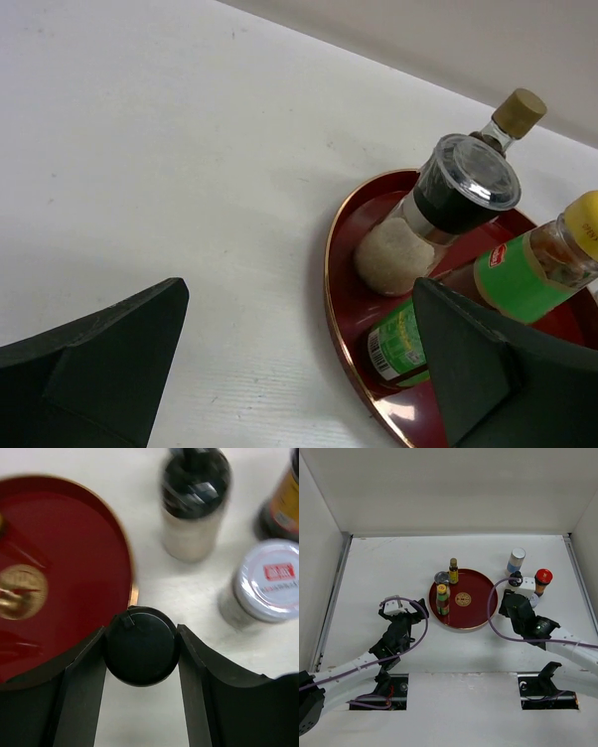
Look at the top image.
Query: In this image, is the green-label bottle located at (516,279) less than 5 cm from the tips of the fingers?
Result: nope
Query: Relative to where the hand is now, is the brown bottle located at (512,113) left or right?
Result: right
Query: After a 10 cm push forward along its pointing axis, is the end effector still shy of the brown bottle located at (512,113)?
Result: yep
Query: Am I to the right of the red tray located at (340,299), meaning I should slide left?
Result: nope
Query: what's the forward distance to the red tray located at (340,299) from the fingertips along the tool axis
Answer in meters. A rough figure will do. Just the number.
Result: 0.08
